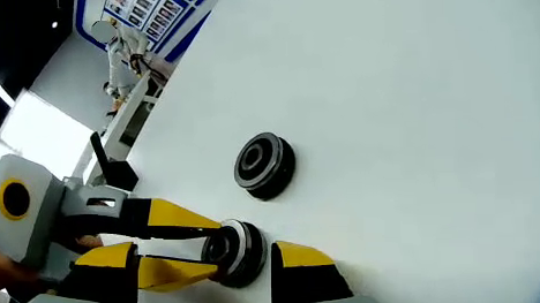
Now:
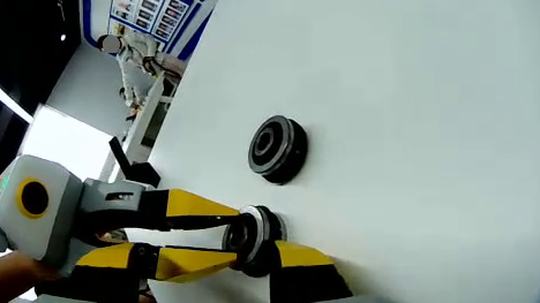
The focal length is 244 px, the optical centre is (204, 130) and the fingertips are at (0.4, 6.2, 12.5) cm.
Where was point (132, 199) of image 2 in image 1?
[113, 206]
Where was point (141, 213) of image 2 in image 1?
[122, 220]
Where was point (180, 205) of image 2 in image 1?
[162, 215]
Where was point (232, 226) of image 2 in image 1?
[212, 238]
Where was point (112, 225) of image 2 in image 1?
[92, 230]
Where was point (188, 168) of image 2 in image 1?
[170, 175]
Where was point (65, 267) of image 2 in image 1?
[44, 270]
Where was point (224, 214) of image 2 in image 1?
[206, 227]
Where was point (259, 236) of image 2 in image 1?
[241, 249]
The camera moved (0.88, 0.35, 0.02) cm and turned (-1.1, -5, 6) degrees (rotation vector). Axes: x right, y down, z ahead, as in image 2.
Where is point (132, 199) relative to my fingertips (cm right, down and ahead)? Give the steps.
Same point in image 1: (113, 206)
Lens distortion: small
Corrected for the turn = (113, 206) rotated by (1.1, 5, -6) degrees = (145, 207)
Shift in x = 145 - 132 = 13 px
Pixels from centre = 145 - 204 = -59 px
Depth = (focal length * move right - pixels from centre * move ahead) / shift = (244 * 0.88 - (-59) * 0.02) / 13 = (214.72 - (-1.18)) / 13 = 215.9 / 13 = 16.6 cm
Right of the camera ≈ -5.2 cm
Down from the camera ≈ 5.0 cm
From the fingertips = (right, down, depth) - fingertips = (-5.2, 5.0, 16.6) - (0.4, 6.2, 12.5) = (-5.6, -1.2, 4.1) cm
If I closed now, would that point be between the fingertips? no
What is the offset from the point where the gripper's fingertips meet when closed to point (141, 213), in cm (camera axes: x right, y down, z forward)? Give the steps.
Same point in image 1: (122, 220)
Lens distortion: large, but it has little effect on this depth
Corrected for the turn = (122, 220) rotated by (1.1, 5, -6) degrees = (155, 219)
Shift in x = 155 - 141 = 14 px
Pixels from centre = 155 - 204 = -49 px
Depth = (focal length * move right - pixels from centre * move ahead) / shift = (244 * 0.88 - (-49) * 0.02) / 14 = (214.72 - (-0.98)) / 14 = 215.7 / 14 = 15.4 cm
Right of the camera ≈ -4.2 cm
Down from the camera ≈ 5.6 cm
From the fingertips = (right, down, depth) - fingertips = (-4.2, 5.6, 15.4) - (0.4, 6.2, 12.5) = (-4.6, -0.6, 2.9) cm
If I closed now, would that point be between the fingertips? no
